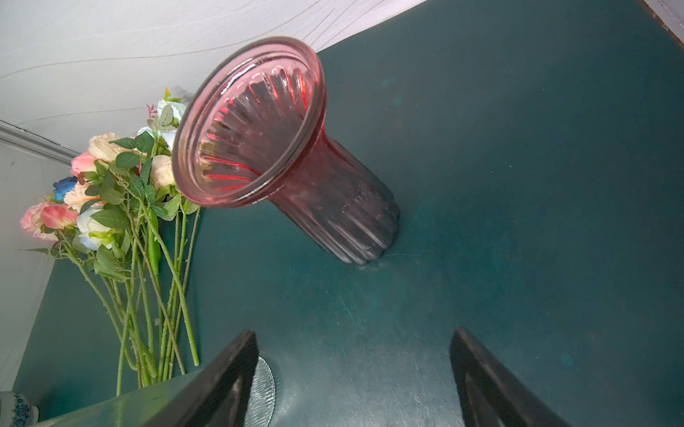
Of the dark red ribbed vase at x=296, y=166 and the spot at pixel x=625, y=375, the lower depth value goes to the dark red ribbed vase at x=296, y=166.
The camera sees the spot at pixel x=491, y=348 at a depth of 23 centimeters.
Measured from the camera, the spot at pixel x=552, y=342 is 22 centimeters away.
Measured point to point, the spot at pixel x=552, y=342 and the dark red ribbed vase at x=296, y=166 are 27 centimeters apart.
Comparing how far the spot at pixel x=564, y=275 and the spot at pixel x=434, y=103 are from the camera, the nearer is the spot at pixel x=564, y=275.
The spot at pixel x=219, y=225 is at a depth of 42 centimeters.
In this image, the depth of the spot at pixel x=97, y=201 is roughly 47 centimeters.
